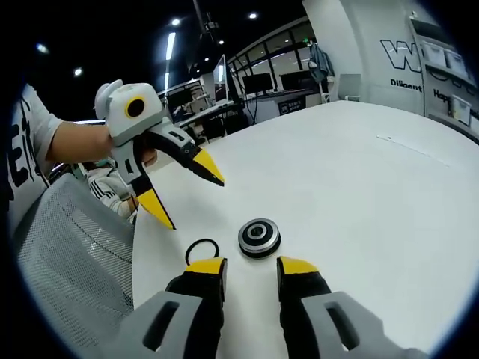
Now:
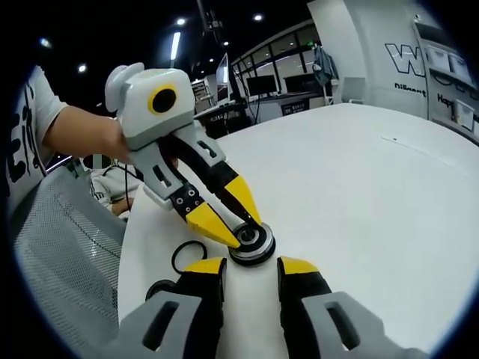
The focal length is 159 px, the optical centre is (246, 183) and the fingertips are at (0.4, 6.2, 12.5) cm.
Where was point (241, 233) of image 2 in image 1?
[250, 229]
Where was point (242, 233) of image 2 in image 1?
[252, 229]
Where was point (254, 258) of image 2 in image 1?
[262, 251]
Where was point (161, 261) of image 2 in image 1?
[175, 259]
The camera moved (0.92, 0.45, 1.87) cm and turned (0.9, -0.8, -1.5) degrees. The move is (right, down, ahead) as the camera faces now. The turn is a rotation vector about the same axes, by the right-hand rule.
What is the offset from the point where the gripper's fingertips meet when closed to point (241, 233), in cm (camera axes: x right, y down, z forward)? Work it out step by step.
Match in image 1: (250, 229)
Lens distortion: small
Without the rotation = (250, 229) rotated by (-0.9, 0.8, 1.5) degrees = (251, 232)
Parallax in x = 251 − 241 = 10 px
Pixels from centre = 251 − 246 = 5 px
Depth = (focal length × move right − pixels from centre × move ahead) / parallax = (159 × 0.92 − 5 × 1.87) / 10 = (146.28 − 9.35) / 10 = 136.93 / 10 = 13.7 cm
Right of the camera ≈ -0.5 cm
Down from the camera ≈ 4.5 cm
From the fingertips = (right, down, depth) − fingertips = (-0.5, 4.5, 13.7) − (0.4, 6.2, 12.5) = (-0.9, -1.7, 1.2) cm
If I closed now, would that point be between the fingertips? maybe
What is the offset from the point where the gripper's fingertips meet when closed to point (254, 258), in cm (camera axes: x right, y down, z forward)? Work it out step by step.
Match in image 1: (262, 251)
Lens distortion: small
Without the rotation = (262, 251) rotated by (-0.9, 0.8, 1.5) degrees = (263, 255)
Parallax in x = 263 − 254 = 9 px, too small to triangulate
Estimated depth ≈ 11.8 cm
Right of the camera ≈ 0.7 cm
Down from the camera ≈ 6.0 cm
From the fingertips = (right, down, depth) − fingertips = (0.7, 6.0, 11.8) − (0.4, 6.2, 12.5) = (0.3, -0.2, -0.7) cm
If I closed now, would that point be between the fingertips? yes
